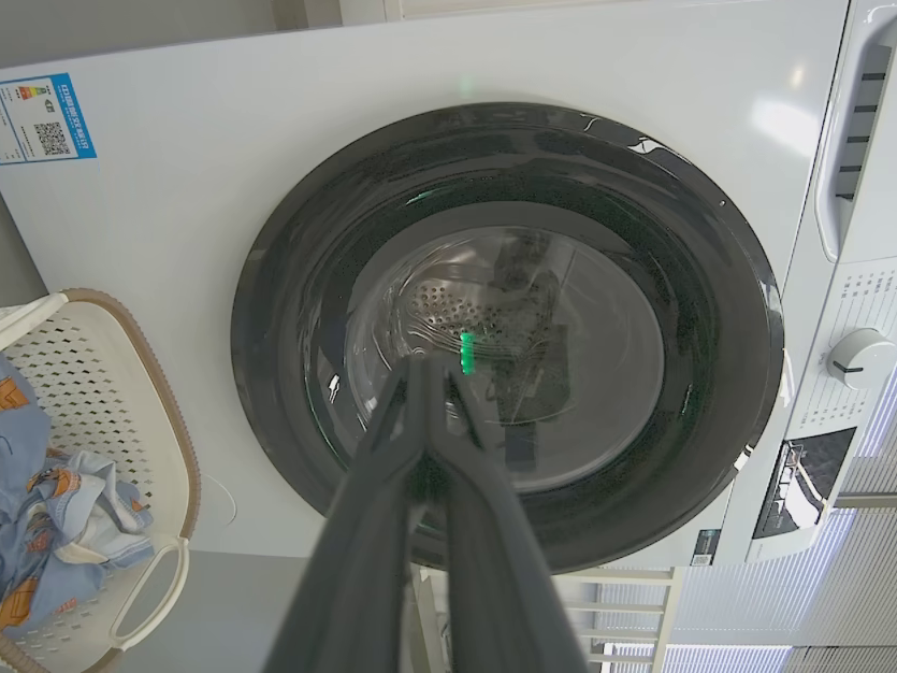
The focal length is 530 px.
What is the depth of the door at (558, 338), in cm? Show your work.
True size ≈ 43.6 cm
Opposite edges: (245, 262), (773, 391)
Size in pixels = √((773 - 245)² + (391 - 262)²) = 544 px
Distance = focal length × true size / size in pixels = 530 × 43.6 / 544 = 42.5 cm
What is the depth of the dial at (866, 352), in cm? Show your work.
True size ≈ 5.1 cm
Opposite edges: (844, 383), (880, 333)
Size in pixels = √((880 - 844)² + (383 - 333)²) = 62 px
Distance = focal length × true size / size in pixels = 530 × 5.1 / 62 = 43.6 cm
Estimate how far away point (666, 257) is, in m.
0.404
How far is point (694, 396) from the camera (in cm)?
45.5
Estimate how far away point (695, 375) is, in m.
0.448
